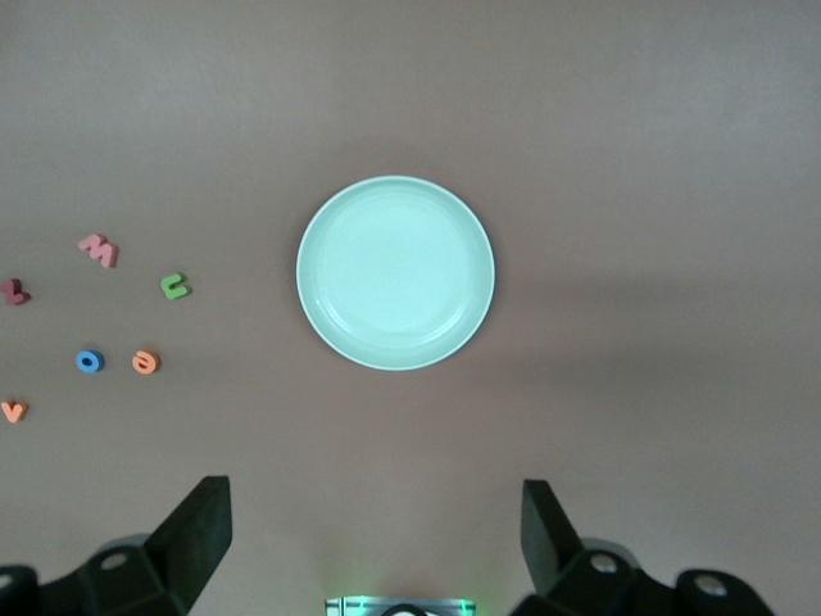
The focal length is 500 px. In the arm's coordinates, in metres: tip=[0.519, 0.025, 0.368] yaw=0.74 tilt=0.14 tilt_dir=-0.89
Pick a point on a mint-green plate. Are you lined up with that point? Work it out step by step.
Mint-green plate: pixel (394, 262)
Spot straight below the gripper: (402, 277)
Error right in the image ≈ -0.008 m
Error up in the image ≈ 0.017 m
Image right, in the arm's axes = (cos(yaw), sin(yaw)) = (cos(0.74), sin(0.74)) = (0.738, 0.674)
Image up, in the arm's axes = (-sin(yaw), cos(yaw)) = (-0.674, 0.738)
Move = error right × image right + error up × image up = -0.008 × (0.738, 0.674) + 0.017 × (-0.674, 0.738) = (-0.017, 0.007) m
Goal = tip + move = (0.519, 0.025) + (-0.017, 0.007) = (0.502, 0.032) m
Length of the move = √((-0.017)² + 0.007²) = 0.018 m
Lined up (within 0.02 m)? 0.018 < 0.02, so yes
